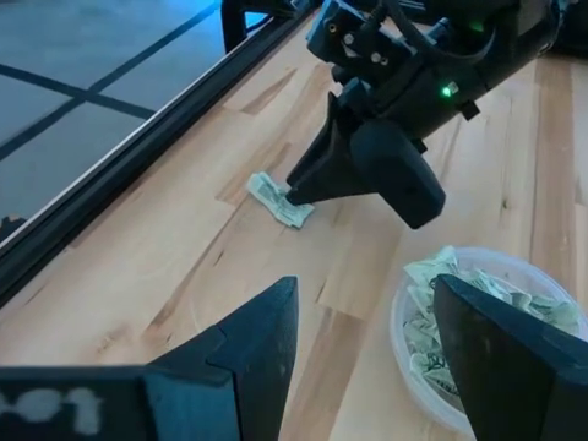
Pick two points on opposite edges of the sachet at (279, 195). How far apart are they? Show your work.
Physical size ≈ 2.5 cm
Edge pixels: (268, 210), (287, 186)
Size in pixels = √((287 - 268)² + (210 - 186)²) = 31 px
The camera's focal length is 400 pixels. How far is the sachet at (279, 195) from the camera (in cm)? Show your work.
Distance from the camera = focal length × physical size / size in pixels = 400 × 2.5 / 31 = 32.3 cm
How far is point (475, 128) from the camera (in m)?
0.407
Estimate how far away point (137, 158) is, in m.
0.336
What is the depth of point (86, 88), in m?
1.876
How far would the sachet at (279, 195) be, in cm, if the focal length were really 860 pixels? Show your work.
Distance from the camera = focal length × physical size / size in pixels = 860 × 2.5 / 31 = 69.4 cm
